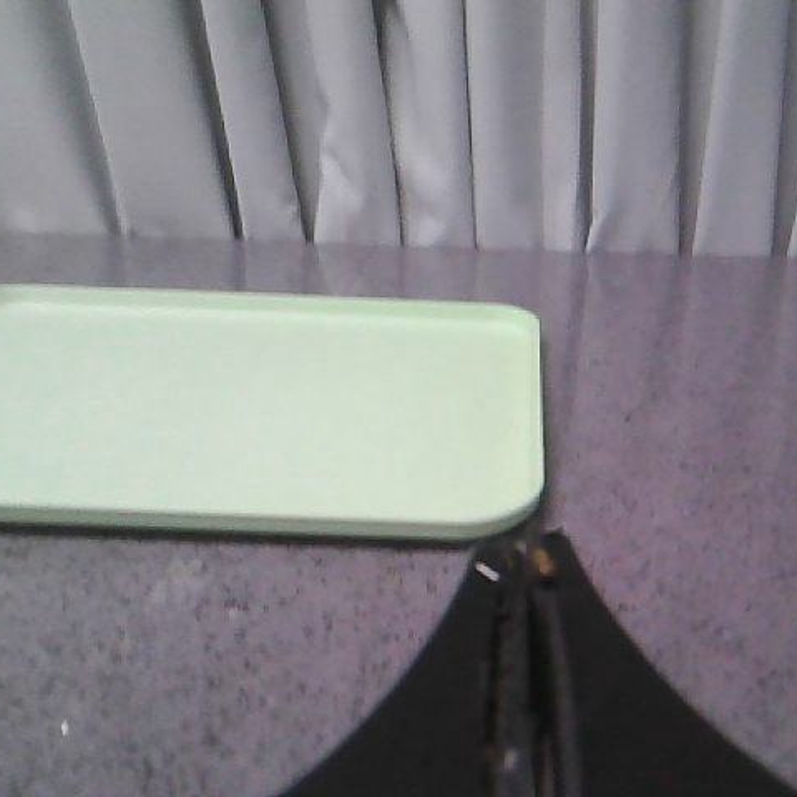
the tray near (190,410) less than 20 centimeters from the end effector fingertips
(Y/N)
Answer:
N
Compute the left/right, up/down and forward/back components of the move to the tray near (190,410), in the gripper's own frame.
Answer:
left: 16.2 centimeters, down: 8.6 centimeters, forward: 27.6 centimeters
